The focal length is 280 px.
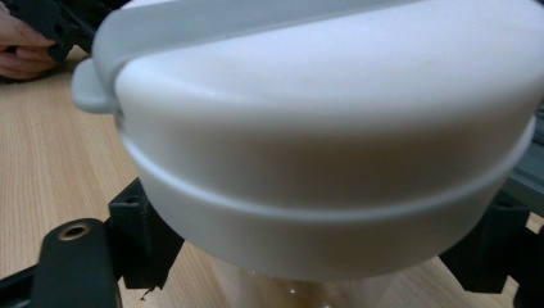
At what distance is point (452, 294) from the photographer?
0.398 ft

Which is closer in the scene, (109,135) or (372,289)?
(372,289)

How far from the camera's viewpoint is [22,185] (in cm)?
18.3

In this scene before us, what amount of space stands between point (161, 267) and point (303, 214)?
50 mm

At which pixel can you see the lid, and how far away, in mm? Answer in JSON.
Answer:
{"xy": [334, 122], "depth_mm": 38}

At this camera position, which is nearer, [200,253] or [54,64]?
[200,253]

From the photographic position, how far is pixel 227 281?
0.114m

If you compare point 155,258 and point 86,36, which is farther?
point 86,36

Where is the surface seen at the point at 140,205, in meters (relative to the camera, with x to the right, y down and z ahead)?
(-0.032, 0.013, 0.067)

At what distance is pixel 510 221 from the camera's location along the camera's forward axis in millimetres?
66

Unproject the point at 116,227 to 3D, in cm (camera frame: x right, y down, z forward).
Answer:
(-3.9, 1.8, 6.9)

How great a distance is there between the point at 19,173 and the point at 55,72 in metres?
0.172

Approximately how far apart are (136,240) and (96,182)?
137 millimetres

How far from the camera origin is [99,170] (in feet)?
0.624

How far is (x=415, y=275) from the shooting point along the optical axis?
128 mm

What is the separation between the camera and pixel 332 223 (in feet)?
0.150

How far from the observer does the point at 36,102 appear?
10.40 inches

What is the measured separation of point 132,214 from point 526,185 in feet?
0.610
